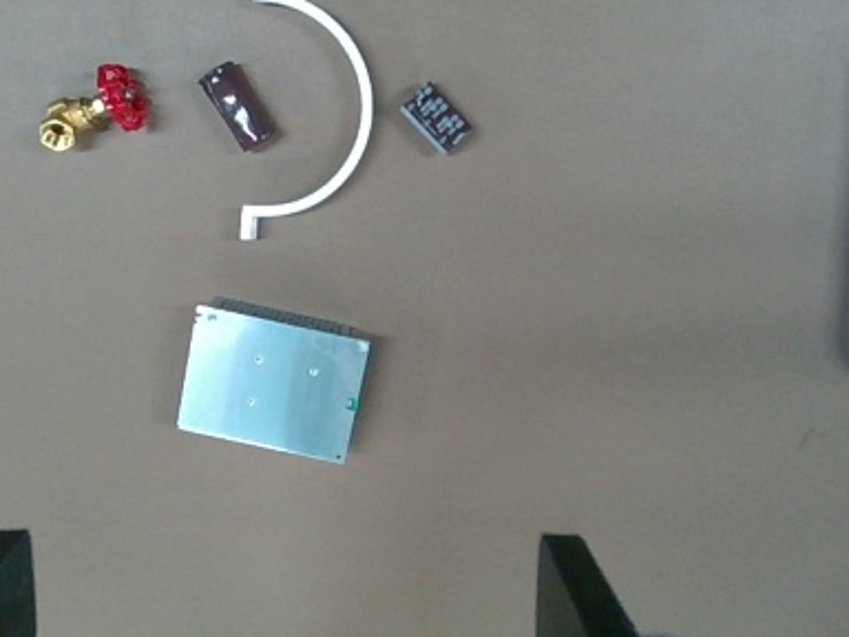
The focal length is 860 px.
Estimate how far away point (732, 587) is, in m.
0.68
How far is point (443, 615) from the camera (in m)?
0.70
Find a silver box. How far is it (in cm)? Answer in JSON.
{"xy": [275, 379], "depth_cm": 63.6}
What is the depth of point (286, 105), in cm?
63.9
